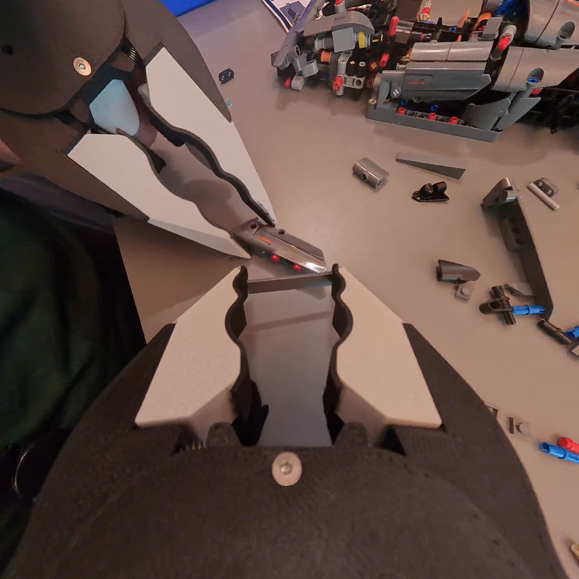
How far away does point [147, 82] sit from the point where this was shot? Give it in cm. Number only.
12.4

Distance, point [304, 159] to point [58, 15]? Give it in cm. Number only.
14.9

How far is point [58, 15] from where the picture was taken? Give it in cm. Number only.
10.2

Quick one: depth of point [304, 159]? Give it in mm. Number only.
210

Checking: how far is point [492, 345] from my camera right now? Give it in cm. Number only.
14.7

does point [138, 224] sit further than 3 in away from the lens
yes

